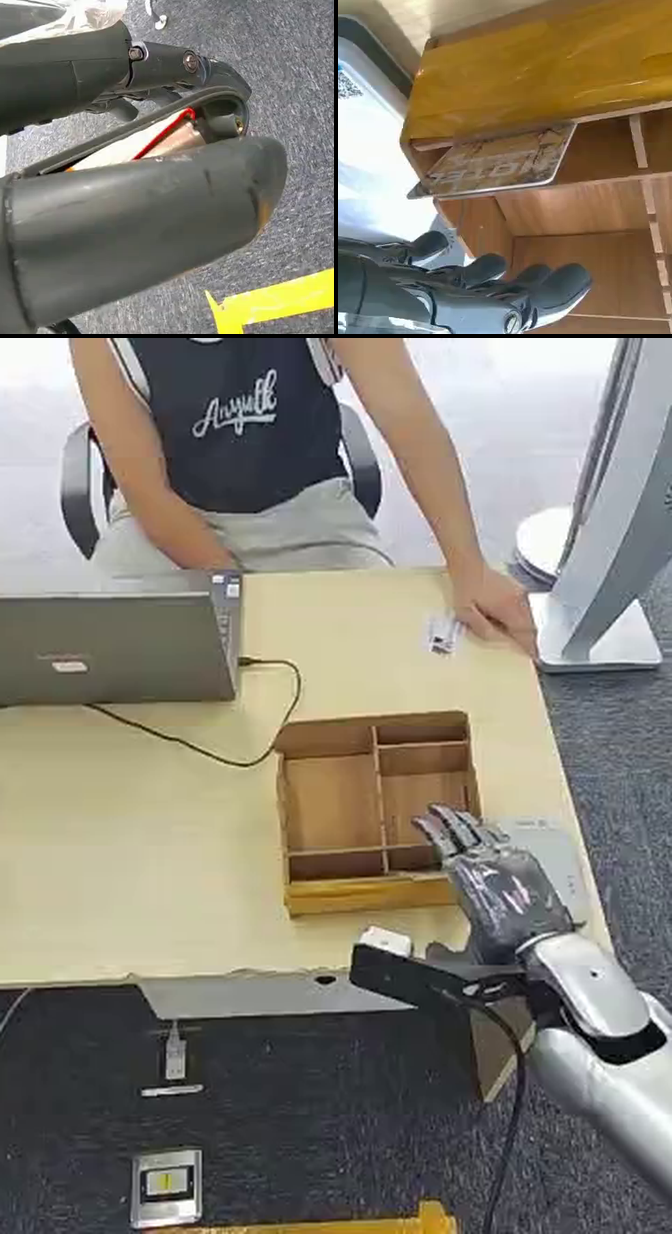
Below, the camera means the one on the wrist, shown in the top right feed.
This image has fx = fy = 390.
Depth reading at the card at pixel (x=498, y=161), in millimetres? Answer: 134 millimeters
Tell me how far into the scene the surface at (x=646, y=332) sits, measured from the camera. Report lengths in millimetres. Answer: 230 millimeters
Less than 100 millimeters between the lens and the surface at (x=639, y=80)? Reply YES or NO. Answer: NO
From the camera's viewpoint, is the surface at (x=465, y=110) closer in than the surface at (x=490, y=186)? Reply YES or NO. Answer: NO
